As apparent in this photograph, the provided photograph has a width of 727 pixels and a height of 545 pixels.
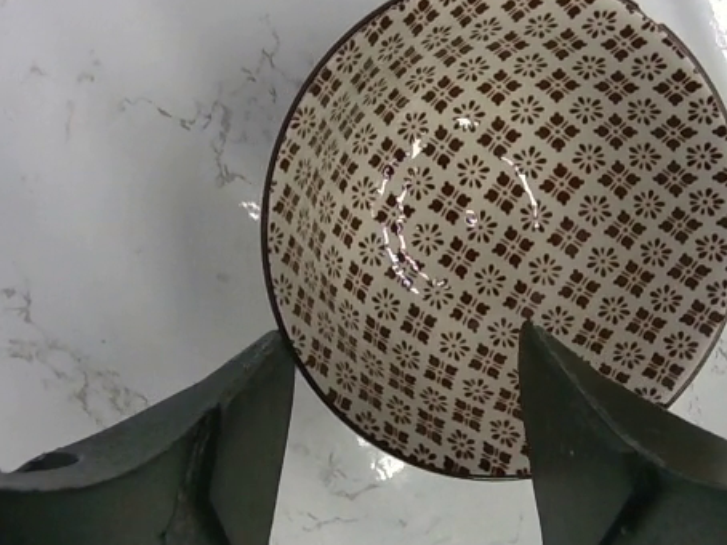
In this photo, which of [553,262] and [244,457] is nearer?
[244,457]

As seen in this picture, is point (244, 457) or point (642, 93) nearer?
point (244, 457)

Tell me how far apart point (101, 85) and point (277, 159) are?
3.29 inches

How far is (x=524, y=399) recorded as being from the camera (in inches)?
5.59

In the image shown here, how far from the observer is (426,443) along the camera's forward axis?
15.1cm

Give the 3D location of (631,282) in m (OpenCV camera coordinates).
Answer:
(0.074, 0.003, 0.167)

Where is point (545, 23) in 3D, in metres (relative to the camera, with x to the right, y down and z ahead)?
(0.043, -0.058, 0.143)

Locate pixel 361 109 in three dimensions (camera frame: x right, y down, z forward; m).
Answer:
(0.000, -0.041, 0.158)

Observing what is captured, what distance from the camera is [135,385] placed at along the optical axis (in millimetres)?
194

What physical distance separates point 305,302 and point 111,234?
0.074 metres

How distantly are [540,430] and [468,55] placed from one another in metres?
0.094

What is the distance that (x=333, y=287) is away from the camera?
0.556 ft

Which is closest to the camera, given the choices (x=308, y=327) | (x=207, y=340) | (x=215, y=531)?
(x=215, y=531)

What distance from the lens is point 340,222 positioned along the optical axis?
174mm

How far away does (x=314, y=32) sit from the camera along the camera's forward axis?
18.6 centimetres

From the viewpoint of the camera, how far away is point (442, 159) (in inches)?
7.16

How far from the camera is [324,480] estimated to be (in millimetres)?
206

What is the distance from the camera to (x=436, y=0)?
132mm

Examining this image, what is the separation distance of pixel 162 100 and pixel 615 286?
139 millimetres

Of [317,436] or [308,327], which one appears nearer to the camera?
[308,327]

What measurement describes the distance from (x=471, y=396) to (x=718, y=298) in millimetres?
68

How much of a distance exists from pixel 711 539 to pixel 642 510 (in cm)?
1.6

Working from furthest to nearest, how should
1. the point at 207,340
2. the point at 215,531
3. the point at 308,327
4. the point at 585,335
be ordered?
1. the point at 207,340
2. the point at 585,335
3. the point at 308,327
4. the point at 215,531
